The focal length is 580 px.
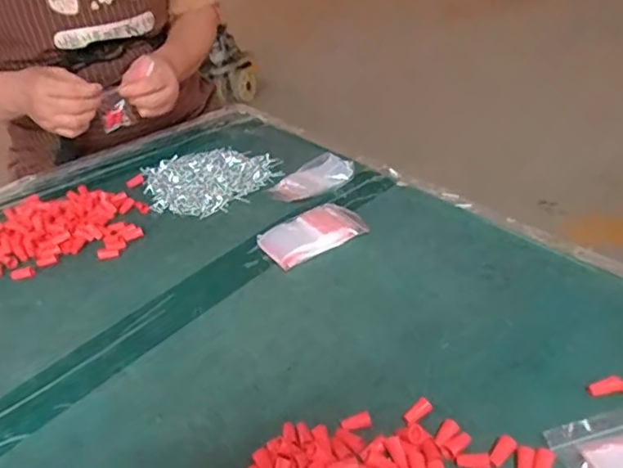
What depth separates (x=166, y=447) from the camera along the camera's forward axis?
43.8 cm

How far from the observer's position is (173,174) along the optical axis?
0.79m

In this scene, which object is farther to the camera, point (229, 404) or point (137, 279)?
point (137, 279)

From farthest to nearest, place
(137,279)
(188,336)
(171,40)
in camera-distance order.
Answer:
(171,40), (137,279), (188,336)

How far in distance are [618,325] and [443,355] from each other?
0.16 meters

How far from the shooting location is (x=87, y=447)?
0.45m

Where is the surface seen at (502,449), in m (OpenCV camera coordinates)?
(0.133, 0.150, 0.404)

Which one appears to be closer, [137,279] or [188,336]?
[188,336]

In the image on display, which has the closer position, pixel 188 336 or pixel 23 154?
pixel 188 336

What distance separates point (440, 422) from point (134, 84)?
64.2 cm

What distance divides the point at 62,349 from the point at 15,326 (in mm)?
73

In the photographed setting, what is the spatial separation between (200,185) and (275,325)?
0.28 m

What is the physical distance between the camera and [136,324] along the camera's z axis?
56.5cm

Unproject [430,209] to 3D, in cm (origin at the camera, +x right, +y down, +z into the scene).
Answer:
(14.4, -3.0, 70.2)

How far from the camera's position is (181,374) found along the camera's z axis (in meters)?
0.50

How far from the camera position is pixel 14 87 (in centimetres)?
78.5

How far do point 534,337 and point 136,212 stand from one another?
0.49 m

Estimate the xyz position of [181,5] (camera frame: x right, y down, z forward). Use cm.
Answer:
(-24.0, -42.4, 107.6)

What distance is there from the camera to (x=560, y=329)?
50.8 cm

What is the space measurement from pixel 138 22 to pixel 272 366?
70.8cm

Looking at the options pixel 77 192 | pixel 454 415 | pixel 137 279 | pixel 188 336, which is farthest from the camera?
pixel 77 192

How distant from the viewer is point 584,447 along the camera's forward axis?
396mm

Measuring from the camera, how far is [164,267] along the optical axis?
0.63 m
